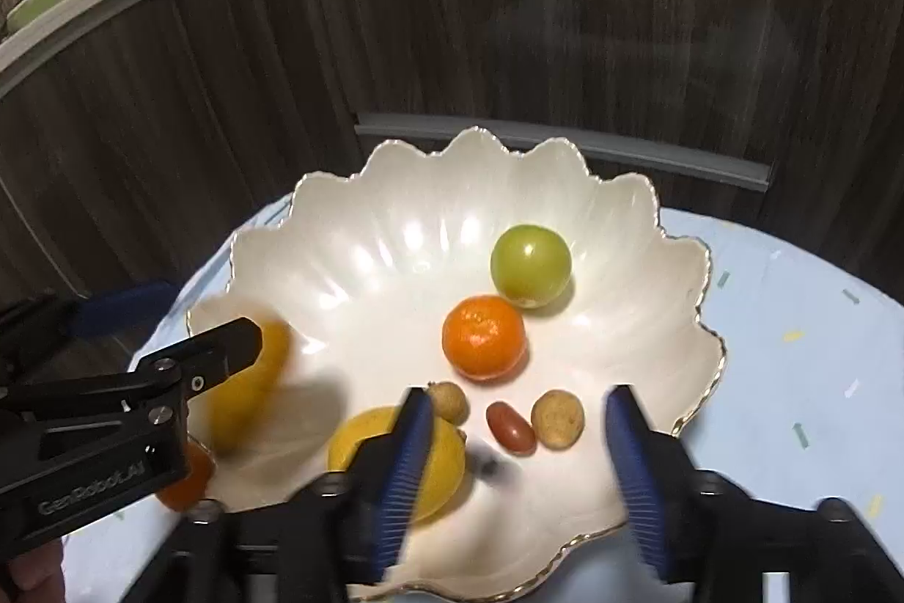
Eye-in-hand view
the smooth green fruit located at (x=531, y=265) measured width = 4.6 cm
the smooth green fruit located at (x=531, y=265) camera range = 24.8 cm
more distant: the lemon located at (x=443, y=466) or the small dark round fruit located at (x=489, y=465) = the small dark round fruit
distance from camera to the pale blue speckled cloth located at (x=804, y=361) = 23.5 cm
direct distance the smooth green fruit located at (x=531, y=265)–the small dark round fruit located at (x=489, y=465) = 10.9 cm
